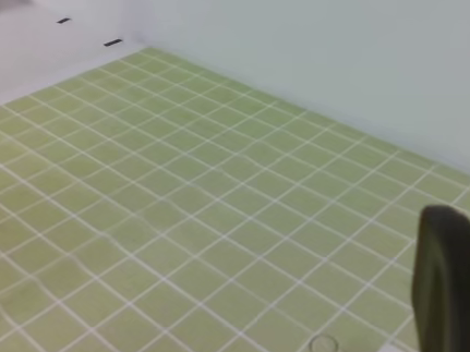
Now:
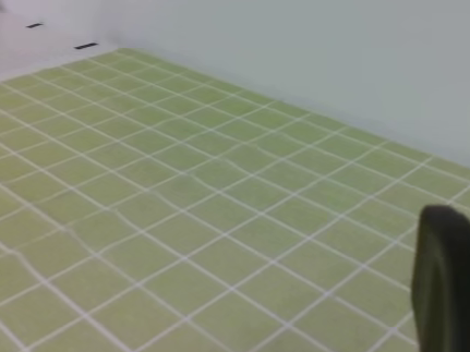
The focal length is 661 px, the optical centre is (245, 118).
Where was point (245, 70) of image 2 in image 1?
[253, 73]
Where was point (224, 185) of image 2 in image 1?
[245, 178]
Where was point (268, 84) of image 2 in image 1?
[272, 86]
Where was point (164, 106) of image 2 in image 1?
[190, 107]
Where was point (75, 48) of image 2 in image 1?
[105, 46]
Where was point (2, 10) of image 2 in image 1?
[31, 3]
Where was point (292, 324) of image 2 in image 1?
[302, 283]
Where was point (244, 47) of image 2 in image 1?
[252, 56]
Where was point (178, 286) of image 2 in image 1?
[222, 258]
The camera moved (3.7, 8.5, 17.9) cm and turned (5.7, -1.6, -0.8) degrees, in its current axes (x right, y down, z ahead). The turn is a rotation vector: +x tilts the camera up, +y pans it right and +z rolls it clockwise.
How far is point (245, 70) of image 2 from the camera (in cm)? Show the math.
In image 1: (253, 73)
Lens distortion: small
Without the rotation = (253, 73) rotated by (-5.7, 1.6, 0.8) degrees = (272, 139)
Parallax in y = 139 - 70 = 69 px
Pixels from centre = 139 - 118 = 21 px
Depth = (focal length * move down - pixels from centre * move ahead) / parallax = (661 * 8.5 - 21 * 17.9) / 69 = (5618.5 - 375.9) / 69 = 5242.6 / 69 = 76.0 cm
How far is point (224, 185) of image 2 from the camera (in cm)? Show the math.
In image 1: (245, 178)
Lens distortion: small
Without the rotation = (245, 178) rotated by (-5.7, 1.6, 0.8) degrees = (262, 245)
Parallax in y = 245 - 185 = 60 px
Pixels from centre = 245 - 118 = 127 px
Depth = (focal length * move down - pixels from centre * move ahead) / parallax = (661 * 8.5 - 127 * 17.9) / 60 = (5618.5 - 2273.3) / 60 = 3345.2 / 60 = 55.8 cm
